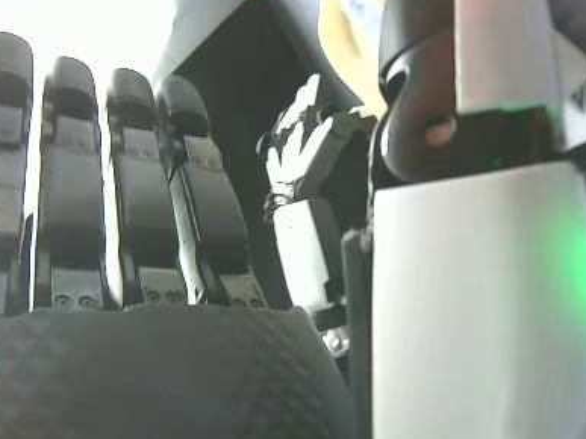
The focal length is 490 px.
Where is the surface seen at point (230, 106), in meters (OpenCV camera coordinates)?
(-0.087, -0.154, 0.681)

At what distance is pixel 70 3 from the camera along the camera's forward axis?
455mm

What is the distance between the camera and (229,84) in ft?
2.169

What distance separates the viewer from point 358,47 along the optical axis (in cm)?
34.7

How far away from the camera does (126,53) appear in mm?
519

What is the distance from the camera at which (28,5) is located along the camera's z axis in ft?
1.410

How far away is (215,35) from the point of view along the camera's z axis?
1.983 feet

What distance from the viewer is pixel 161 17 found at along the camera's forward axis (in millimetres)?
530

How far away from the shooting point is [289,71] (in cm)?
73.5

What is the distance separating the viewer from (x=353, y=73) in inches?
14.12
